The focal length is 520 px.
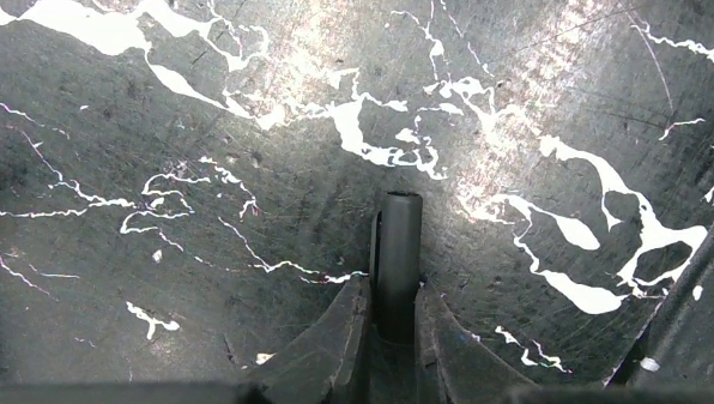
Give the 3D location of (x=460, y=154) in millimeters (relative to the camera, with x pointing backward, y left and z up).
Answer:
(-144, -29, 13)

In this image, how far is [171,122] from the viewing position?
0.482 feet

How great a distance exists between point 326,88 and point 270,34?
0.020 metres

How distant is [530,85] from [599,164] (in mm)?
30

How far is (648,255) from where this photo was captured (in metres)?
0.146

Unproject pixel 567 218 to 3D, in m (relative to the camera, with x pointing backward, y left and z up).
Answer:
(-0.145, -0.061, -0.005)

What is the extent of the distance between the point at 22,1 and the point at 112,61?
0.026 m

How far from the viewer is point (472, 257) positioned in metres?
0.148

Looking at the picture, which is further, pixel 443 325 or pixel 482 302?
pixel 482 302

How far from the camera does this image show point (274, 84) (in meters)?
0.144

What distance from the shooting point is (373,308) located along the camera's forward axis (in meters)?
0.138

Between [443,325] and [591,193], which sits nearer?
[443,325]

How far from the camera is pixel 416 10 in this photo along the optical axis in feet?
0.458

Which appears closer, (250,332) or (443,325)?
(443,325)

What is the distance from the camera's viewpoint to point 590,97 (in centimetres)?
14.0

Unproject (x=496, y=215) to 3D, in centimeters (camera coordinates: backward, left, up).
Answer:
(-14.6, -4.0, -0.4)

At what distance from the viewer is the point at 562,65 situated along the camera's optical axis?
139mm

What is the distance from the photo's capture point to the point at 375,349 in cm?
15.2

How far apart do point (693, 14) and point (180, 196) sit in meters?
0.150

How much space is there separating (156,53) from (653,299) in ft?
0.519

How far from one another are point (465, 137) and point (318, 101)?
0.137ft
